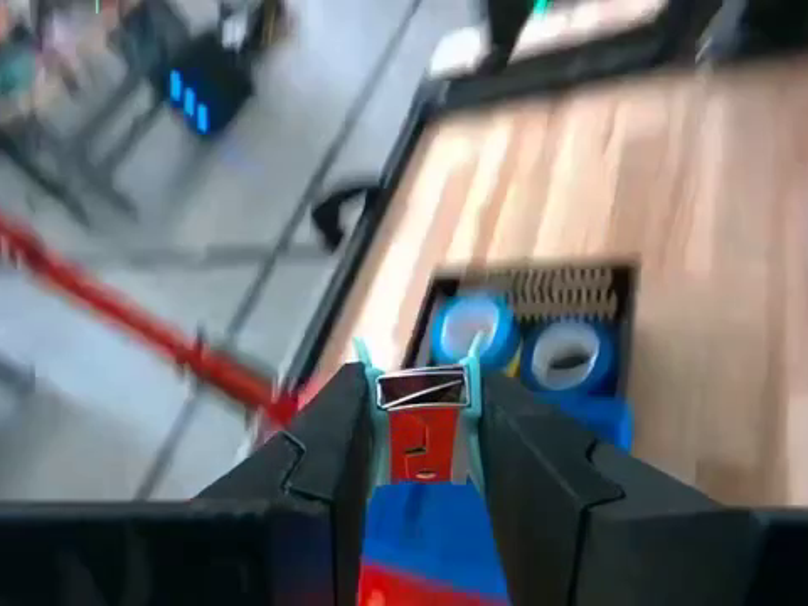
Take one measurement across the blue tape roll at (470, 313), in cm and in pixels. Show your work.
Actual size ≈ 6.8 cm
Edge pixels: (431, 331), (517, 331)
Size in pixels = 517 − 431 = 86 px
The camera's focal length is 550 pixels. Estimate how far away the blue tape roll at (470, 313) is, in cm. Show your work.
Depth = focal length × actual size / size in pixels = 550 × 6.8 / 86 = 43.5 cm
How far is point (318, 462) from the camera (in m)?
0.07
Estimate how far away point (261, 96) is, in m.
3.69
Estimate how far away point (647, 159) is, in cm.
50.2
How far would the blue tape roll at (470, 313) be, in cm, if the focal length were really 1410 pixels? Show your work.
Depth = focal length × actual size / size in pixels = 1410 × 6.8 / 86 = 111.5 cm
